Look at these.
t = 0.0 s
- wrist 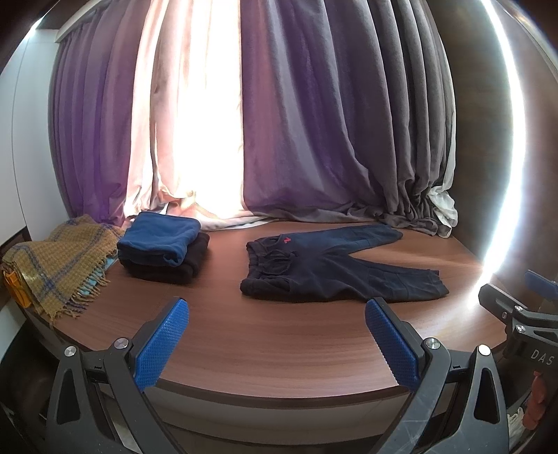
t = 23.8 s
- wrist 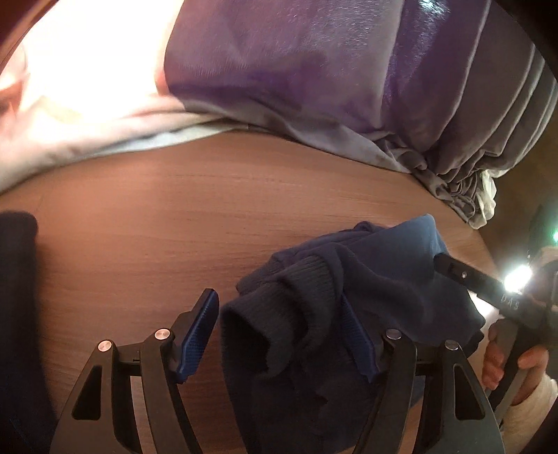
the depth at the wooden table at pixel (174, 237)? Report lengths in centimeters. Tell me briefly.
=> I'd estimate 15.2 cm.
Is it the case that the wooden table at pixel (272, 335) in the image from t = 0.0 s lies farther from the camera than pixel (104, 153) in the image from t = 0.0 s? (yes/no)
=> no
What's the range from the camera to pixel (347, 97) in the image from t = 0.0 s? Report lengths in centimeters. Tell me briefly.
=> It's 56.4 cm away.
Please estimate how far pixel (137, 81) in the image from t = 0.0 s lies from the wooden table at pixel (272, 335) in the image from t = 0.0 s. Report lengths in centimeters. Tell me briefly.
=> I get 85.6 cm.
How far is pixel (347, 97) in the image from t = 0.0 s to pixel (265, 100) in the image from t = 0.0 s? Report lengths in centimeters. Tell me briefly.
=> Close to 26.9 cm.
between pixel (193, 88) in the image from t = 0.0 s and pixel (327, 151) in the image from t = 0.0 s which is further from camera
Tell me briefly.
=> The farther one is pixel (327, 151) in the image from t = 0.0 s.
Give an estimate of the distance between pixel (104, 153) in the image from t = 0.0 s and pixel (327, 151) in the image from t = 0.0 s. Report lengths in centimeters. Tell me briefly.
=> I get 87.3 cm.
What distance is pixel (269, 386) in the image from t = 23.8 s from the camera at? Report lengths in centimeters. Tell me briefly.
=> About 9.9 cm from the camera.
